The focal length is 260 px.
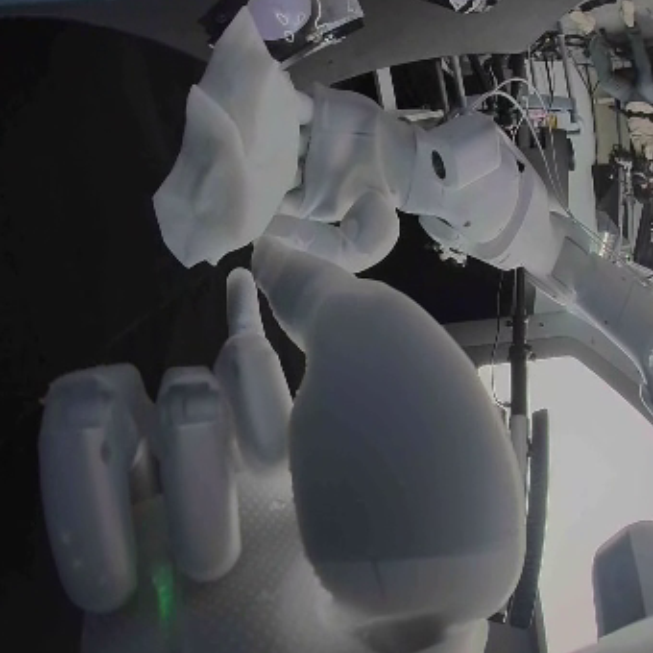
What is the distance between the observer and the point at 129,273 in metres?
0.46

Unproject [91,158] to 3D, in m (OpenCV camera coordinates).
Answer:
(-0.479, -0.292, 0.351)

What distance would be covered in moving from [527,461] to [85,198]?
3.367ft

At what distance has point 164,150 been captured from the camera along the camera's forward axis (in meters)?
0.55

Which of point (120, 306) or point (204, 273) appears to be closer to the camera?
point (120, 306)

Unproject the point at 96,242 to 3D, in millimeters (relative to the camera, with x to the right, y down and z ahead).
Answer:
(-455, -143, 378)

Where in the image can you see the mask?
[217, 171]

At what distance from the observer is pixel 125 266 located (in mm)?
447

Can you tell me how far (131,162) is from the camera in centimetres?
45.4

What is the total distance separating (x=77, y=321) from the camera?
0.33m

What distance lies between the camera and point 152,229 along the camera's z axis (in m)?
0.52

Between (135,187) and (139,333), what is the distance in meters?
0.28

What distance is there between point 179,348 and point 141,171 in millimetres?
375

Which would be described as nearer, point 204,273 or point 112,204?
point 112,204

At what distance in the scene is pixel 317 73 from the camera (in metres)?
0.47

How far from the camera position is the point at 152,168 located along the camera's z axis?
1.696 feet

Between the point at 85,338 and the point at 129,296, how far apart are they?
0.430 feet
